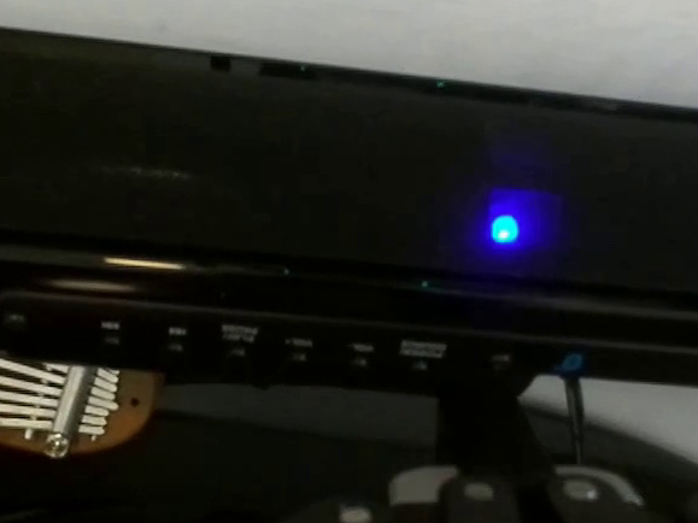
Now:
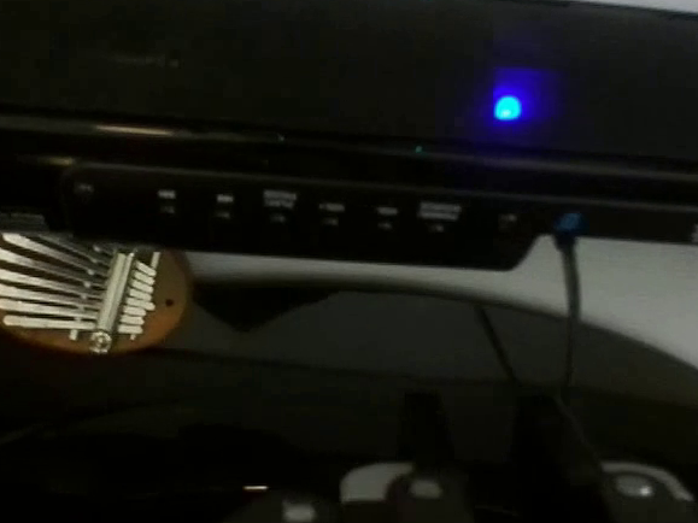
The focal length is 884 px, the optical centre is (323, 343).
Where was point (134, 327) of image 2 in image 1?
[95, 427]
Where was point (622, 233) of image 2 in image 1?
[633, 375]
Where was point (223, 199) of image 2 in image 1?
[175, 331]
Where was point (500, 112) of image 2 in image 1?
[495, 237]
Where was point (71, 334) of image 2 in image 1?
[26, 433]
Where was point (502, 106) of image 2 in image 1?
[497, 230]
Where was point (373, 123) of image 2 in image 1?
[349, 249]
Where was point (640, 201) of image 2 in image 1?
[652, 344]
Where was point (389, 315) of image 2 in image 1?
[377, 413]
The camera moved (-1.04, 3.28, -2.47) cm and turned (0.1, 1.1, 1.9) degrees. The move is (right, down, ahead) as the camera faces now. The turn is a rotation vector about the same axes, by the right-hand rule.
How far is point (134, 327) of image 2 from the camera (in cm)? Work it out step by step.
Same point in image 1: (95, 427)
Lens distortion: small
Corrected for the turn = (95, 427) rotated by (-0.1, -1.1, -1.9) degrees = (80, 437)
Disparity in y = 437 - 327 = 110 px
Pixels from centre = 437 - 343 = 94 px
Depth = (focal length * move down - pixels from centre * move ahead) / disparity = (884 * 3.28 - 94 * (-2.47)) / 110 = (2899.52 - (-232.18)) / 110 = 3131.7 / 110 = 28.5 cm
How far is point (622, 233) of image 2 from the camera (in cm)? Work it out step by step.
Same point in image 1: (633, 375)
Lens distortion: small
Corrected for the turn = (633, 375) rotated by (-0.1, -1.1, -1.9) degrees = (615, 366)
Disparity in y = 366 - 233 = 133 px
Pixels from centre = 366 - 343 = 23 px
Depth = (focal length * move down - pixels from centre * move ahead) / disparity = (884 * 3.28 - 23 * (-2.47)) / 133 = (2899.52 - (-56.81)) / 133 = 2956.33 / 133 = 22.2 cm
